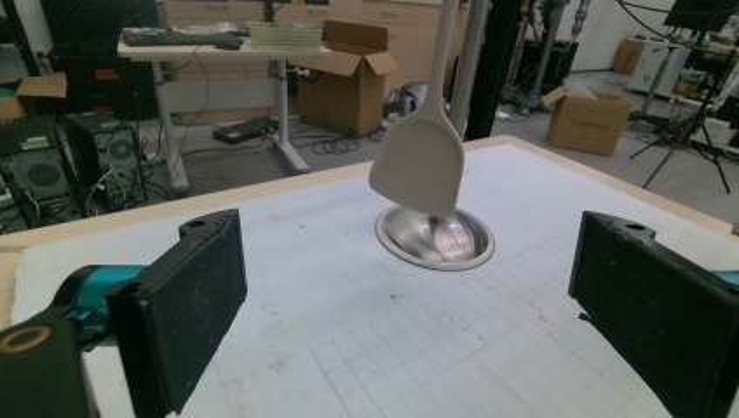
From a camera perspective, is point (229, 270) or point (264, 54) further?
point (264, 54)

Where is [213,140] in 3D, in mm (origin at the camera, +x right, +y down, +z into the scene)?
(-959, -423, 2316)

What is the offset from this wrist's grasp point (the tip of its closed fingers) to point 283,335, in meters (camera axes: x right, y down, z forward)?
(-0.084, 0.101, 0.212)

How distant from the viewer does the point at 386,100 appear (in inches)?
110.61

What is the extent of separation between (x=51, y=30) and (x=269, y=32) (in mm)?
1763

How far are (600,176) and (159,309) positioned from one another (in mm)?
811

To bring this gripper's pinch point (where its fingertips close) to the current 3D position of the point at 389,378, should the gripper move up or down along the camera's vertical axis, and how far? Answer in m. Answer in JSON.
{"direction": "down", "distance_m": 0.126}

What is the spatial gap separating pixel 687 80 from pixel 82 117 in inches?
213.07

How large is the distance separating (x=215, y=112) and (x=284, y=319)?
8.183ft

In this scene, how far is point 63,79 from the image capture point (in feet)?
7.080

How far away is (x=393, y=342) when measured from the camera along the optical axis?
0.328 meters

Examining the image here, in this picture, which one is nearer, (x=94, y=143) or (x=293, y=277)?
(x=293, y=277)

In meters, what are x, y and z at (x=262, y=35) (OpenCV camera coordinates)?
(-0.436, -0.703, 1.526)

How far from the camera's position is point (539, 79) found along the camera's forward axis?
3.577 m

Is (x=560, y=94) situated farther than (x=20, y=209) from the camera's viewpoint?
Yes

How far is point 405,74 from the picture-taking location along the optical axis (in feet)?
9.976

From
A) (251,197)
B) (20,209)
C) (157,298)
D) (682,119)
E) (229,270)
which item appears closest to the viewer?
(157,298)

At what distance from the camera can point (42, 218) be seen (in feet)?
4.349

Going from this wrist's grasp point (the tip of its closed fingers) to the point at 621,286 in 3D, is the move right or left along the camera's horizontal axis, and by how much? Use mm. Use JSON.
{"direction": "right", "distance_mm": 44}

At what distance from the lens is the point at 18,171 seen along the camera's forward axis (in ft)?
4.042

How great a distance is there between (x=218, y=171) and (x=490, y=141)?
1540 mm

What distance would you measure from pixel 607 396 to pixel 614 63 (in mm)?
5834

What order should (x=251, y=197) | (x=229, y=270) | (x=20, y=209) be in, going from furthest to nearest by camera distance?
(x=20, y=209) → (x=251, y=197) → (x=229, y=270)

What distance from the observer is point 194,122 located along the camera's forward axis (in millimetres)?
2512

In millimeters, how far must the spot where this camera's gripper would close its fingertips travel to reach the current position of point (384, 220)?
375

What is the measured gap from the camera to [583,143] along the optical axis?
263.3 centimetres

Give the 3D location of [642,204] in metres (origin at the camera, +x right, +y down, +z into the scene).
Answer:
(0.435, -0.007, 0.600)
